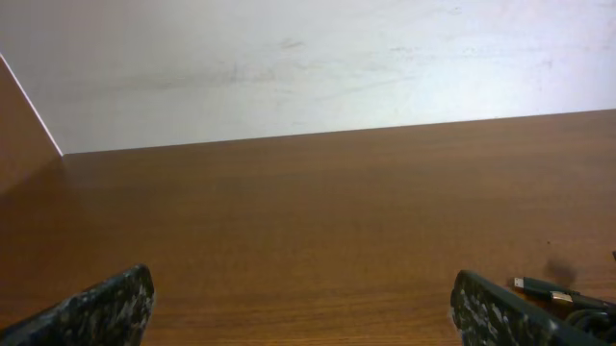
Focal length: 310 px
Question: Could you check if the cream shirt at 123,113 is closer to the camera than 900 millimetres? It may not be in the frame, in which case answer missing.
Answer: missing

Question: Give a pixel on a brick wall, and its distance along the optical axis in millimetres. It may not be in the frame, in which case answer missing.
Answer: missing

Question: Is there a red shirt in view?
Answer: no

Question: Need to know if point 118,199 is further from the camera than the white wall at 289,67. It may not be in the frame, in which case answer missing.
Answer: no

